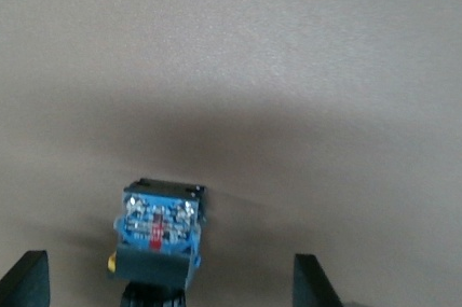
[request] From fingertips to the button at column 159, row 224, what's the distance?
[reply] 1.8 cm
